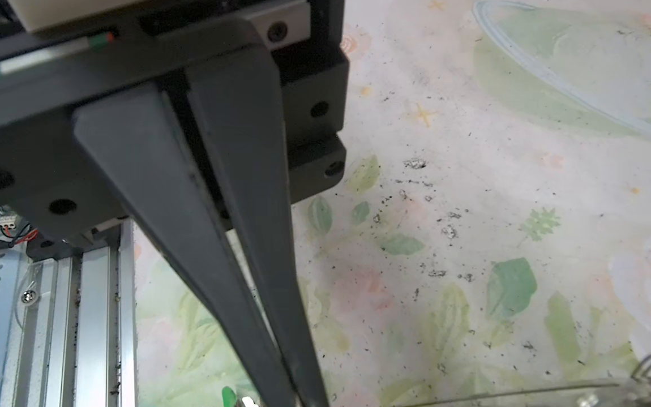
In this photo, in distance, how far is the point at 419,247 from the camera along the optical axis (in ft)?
0.947

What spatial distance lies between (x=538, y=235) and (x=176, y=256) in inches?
11.28

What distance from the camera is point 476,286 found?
26.8 cm

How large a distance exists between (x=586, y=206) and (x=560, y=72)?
6.30 inches

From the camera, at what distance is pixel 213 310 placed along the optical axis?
0.252 ft

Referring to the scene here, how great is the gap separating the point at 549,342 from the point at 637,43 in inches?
13.69

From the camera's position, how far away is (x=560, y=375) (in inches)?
9.05

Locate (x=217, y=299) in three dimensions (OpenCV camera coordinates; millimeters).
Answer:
(-22, 19, 76)

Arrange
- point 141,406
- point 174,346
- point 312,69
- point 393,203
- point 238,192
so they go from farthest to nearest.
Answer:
point 393,203, point 174,346, point 141,406, point 312,69, point 238,192

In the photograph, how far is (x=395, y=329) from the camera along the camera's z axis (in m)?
0.251

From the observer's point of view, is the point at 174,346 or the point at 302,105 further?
the point at 174,346

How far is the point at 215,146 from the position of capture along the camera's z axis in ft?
0.275

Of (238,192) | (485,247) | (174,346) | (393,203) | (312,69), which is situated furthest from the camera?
(393,203)

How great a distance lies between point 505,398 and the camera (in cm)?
22.2

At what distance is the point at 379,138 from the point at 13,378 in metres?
0.330

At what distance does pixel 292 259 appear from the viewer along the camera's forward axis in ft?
0.272

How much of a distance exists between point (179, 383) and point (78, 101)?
0.207 metres

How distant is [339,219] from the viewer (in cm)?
30.7

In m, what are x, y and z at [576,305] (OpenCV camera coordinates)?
(0.169, 0.066, 0.257)

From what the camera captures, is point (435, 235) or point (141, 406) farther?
point (435, 235)

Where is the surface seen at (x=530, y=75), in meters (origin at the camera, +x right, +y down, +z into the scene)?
(0.204, -0.116, 0.404)

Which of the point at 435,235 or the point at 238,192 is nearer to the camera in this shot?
the point at 238,192

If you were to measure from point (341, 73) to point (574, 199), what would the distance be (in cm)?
27.2
